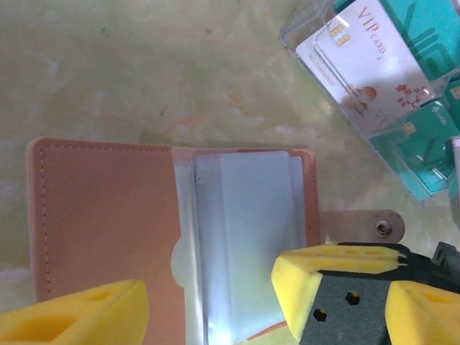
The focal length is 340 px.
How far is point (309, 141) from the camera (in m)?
0.223
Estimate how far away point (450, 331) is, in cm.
6.2
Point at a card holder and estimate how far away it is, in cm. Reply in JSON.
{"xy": [101, 223], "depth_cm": 13.2}
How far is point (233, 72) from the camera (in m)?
0.190
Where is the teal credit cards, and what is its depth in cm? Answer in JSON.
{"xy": [417, 17], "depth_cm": 20.3}
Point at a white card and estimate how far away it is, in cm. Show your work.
Position in the image: (374, 51)
Endpoints: (329, 91), (404, 42)
Apparent size = sqrt((404 - 329)^2 + (91 - 42)^2) = 90 px
Physical size ≈ 5.4 cm
Depth = focal length * physical size / apparent size = 340 * 5.4 / 90 = 20.4 cm
